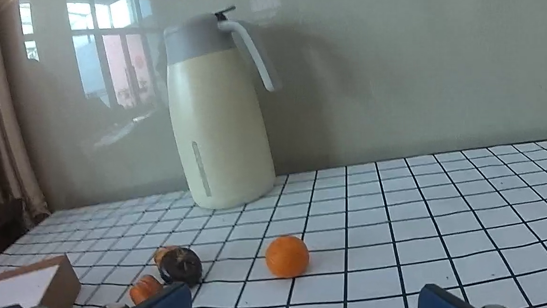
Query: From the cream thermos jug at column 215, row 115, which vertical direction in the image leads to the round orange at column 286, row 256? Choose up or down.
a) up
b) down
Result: b
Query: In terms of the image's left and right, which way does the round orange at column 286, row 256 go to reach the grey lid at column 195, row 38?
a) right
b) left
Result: b
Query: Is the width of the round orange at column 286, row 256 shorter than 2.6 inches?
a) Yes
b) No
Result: a
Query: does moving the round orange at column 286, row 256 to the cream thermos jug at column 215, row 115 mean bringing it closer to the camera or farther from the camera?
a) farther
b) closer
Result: a
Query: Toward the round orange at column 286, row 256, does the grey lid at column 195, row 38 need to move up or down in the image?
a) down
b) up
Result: a
